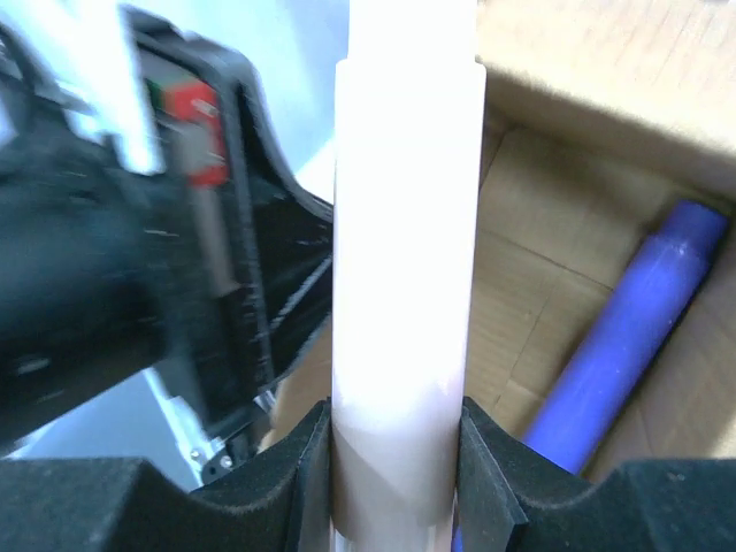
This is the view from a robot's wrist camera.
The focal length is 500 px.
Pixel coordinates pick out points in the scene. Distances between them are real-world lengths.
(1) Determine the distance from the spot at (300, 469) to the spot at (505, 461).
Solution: 35 millimeters
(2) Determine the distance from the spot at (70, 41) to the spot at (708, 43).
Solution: 163 millimeters
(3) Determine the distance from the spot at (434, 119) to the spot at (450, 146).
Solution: 6 millimeters
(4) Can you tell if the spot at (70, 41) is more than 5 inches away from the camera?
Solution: no
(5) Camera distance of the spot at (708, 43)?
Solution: 140 millimeters
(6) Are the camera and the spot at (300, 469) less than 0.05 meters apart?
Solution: no
